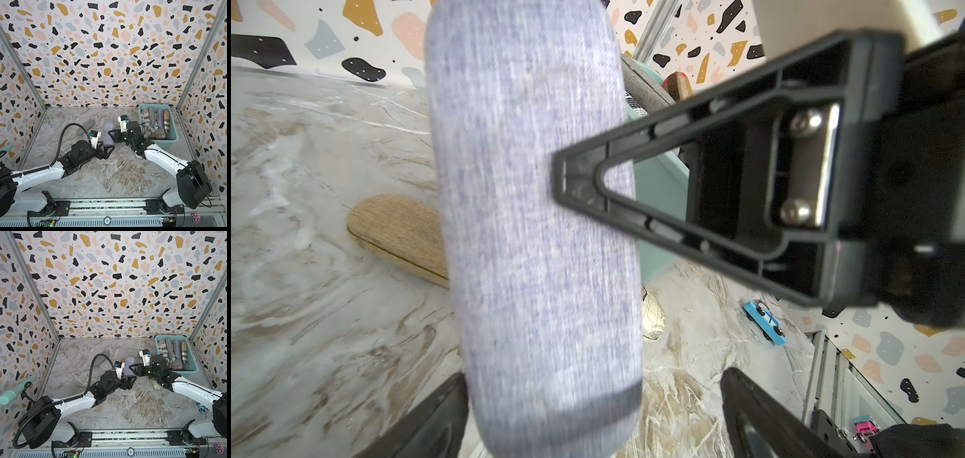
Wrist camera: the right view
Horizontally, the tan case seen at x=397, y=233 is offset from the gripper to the left.
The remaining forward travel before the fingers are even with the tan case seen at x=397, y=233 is 0.148 m.
